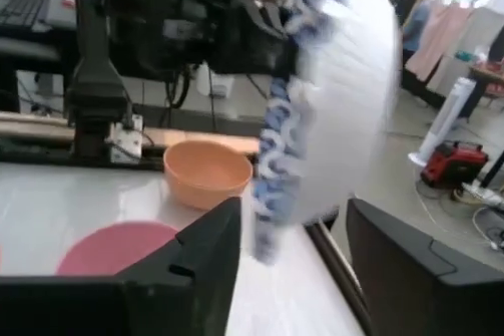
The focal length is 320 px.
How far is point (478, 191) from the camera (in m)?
3.373
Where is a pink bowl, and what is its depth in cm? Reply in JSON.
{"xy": [116, 246], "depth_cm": 39.1}
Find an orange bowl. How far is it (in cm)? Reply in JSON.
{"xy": [208, 170], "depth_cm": 65.1}
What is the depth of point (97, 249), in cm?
37.6
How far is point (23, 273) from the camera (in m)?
0.379
